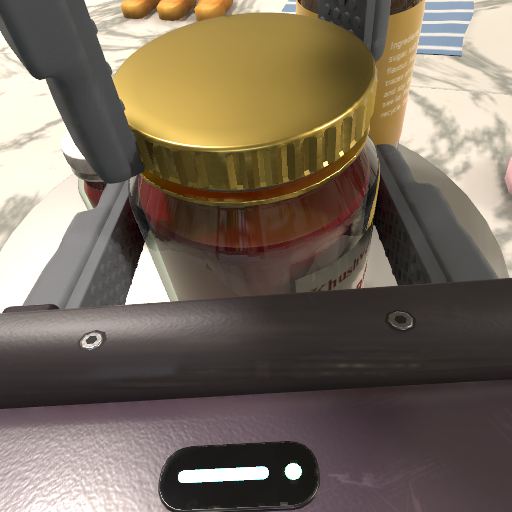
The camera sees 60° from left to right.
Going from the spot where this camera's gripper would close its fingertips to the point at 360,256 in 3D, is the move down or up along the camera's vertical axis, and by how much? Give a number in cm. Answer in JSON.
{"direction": "down", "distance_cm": 2.7}

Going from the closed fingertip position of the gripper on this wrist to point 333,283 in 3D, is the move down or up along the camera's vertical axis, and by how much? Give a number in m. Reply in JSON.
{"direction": "down", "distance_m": 0.036}

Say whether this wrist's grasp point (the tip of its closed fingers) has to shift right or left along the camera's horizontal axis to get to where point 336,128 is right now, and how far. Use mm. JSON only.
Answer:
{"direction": "right", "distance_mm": 18}

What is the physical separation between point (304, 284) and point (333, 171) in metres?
0.035

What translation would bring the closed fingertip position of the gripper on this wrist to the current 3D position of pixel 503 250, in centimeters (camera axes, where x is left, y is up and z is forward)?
(-18.4, -2.3, 17.0)

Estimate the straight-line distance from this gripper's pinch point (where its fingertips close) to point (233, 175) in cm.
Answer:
6.1

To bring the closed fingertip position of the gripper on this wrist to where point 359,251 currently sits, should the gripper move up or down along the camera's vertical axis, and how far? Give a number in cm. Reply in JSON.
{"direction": "down", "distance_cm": 2.6}

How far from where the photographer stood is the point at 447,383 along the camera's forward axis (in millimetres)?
63

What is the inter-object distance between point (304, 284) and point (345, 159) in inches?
1.46

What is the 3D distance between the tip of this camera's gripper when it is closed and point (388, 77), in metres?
0.082

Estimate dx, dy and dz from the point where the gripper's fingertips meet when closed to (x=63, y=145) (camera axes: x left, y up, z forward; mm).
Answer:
(100, 30, 71)

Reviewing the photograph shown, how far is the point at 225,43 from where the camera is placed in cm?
12.8

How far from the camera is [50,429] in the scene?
0.199ft

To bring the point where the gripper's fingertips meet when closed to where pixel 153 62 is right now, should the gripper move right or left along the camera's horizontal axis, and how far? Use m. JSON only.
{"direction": "left", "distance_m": 0.028}

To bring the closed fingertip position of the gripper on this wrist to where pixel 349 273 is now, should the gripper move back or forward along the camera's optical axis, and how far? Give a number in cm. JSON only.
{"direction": "back", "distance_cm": 2.1}

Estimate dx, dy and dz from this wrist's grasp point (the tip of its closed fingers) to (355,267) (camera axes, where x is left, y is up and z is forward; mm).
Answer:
(-32, -31, -19)

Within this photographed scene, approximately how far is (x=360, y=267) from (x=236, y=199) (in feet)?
0.193

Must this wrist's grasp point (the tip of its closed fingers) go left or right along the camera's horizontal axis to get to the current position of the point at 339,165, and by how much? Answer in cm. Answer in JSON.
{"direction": "right", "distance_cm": 2.1}

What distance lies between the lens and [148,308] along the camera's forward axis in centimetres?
7.9

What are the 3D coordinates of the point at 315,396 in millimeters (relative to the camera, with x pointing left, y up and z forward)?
(-8, -19, 62)
